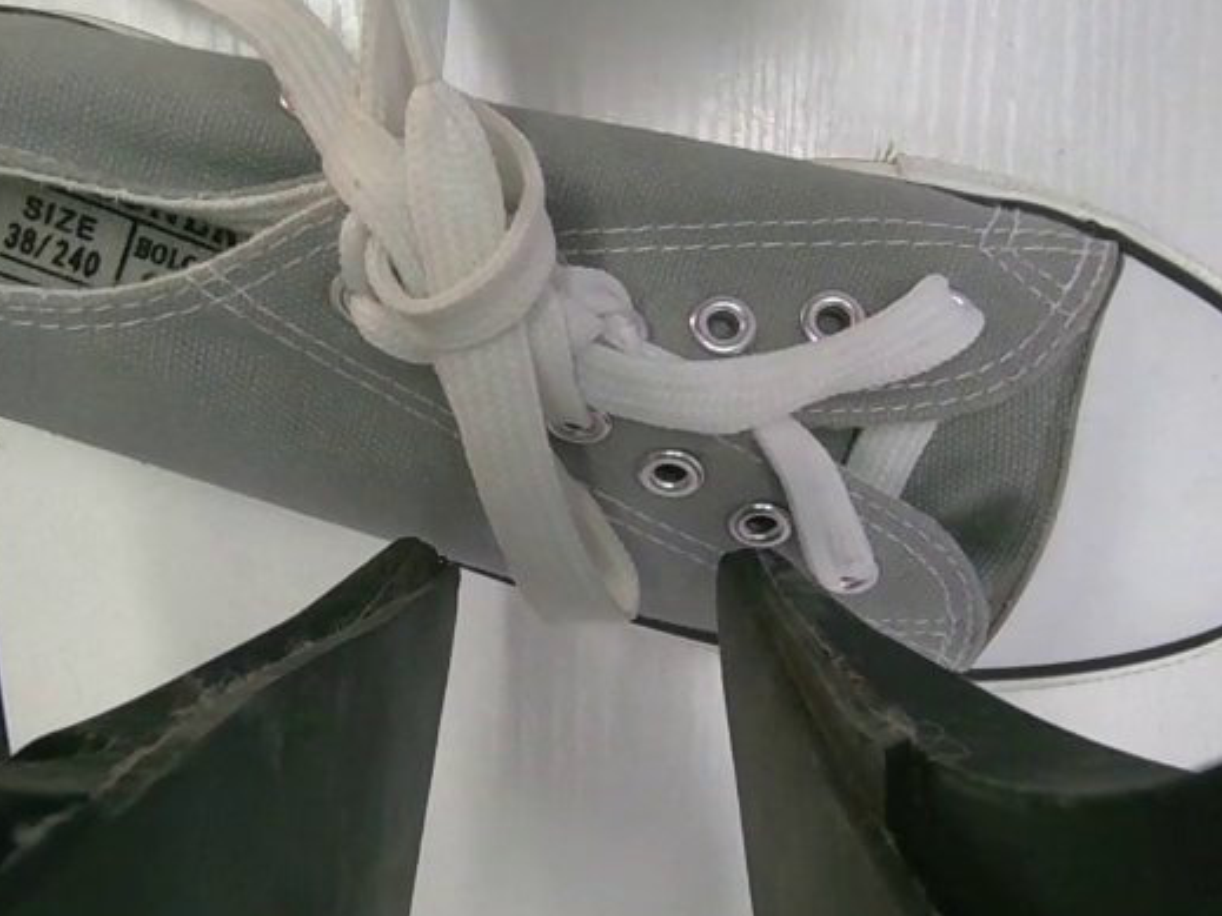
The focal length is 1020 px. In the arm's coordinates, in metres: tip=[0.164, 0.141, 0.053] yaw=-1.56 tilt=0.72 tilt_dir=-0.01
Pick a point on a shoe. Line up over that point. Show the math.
Shoe: pixel (587, 349)
Spot straight below the gripper: (580, 570)
Error right in the picture ≈ 0.000 m
Error up in the picture ≈ 0.034 m
Picture right, in the arm's axes = (cos(yaw), sin(yaw)) = (cos(-1.56), sin(-1.56)) = (0.011, -1.000)
Picture up, in the arm's axes = (-sin(yaw), cos(yaw)) = (1.000, 0.011)
Move = error right * picture right + error up * picture up = 0.000 * (0.011, -1.000) + 0.034 * (1.000, 0.011) = (0.034, 0.000) m
Target = tip + move = (0.164, 0.141) + (0.034, 0.000) = (0.198, 0.141) m
Distance to move = sqrt(0.034^2 + 0.000^2) = 0.034 m
Already lined up (within 0.02 m)? 0.034 >= 0.02, so no
